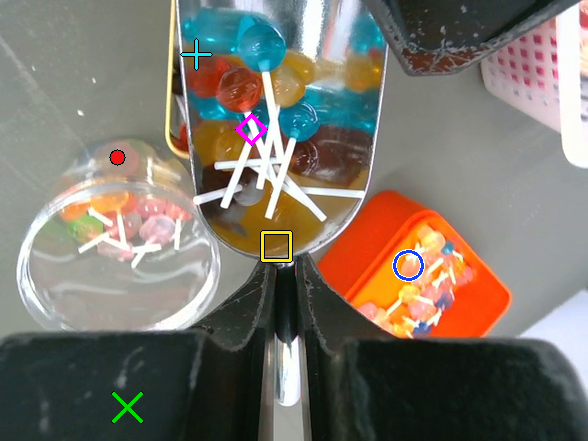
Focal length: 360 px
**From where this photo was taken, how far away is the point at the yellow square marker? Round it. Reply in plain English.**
13 cm or so.

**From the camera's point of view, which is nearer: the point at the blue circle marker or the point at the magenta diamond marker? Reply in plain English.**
The point at the magenta diamond marker is closer to the camera.

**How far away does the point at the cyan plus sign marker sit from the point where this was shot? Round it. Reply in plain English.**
I'd estimate 11 cm.

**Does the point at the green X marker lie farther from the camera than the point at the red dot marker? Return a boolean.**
false

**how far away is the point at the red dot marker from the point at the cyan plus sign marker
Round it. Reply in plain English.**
Somewhere around 15 cm.

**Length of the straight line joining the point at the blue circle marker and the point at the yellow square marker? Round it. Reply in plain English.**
Approximately 26 cm.

